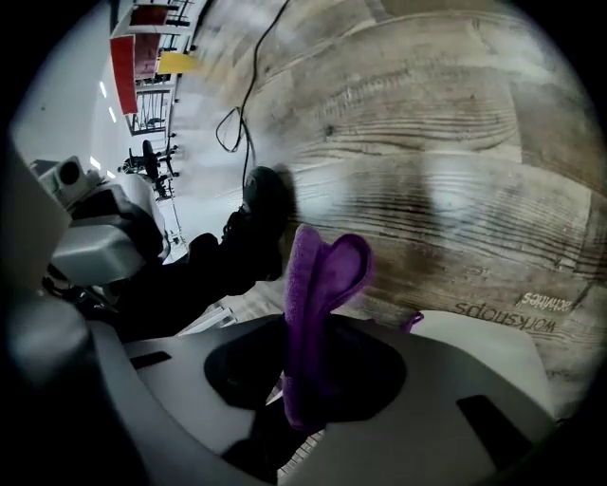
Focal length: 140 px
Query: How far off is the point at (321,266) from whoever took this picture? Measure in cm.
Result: 10.0 centimeters.
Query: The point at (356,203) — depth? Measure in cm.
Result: 18.1 centimeters.
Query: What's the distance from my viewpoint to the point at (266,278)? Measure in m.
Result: 0.349 meters.
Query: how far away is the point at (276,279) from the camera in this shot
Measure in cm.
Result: 36.9 centimeters.
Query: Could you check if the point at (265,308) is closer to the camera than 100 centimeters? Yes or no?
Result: Yes.
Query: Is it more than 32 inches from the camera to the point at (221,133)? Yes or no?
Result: No.
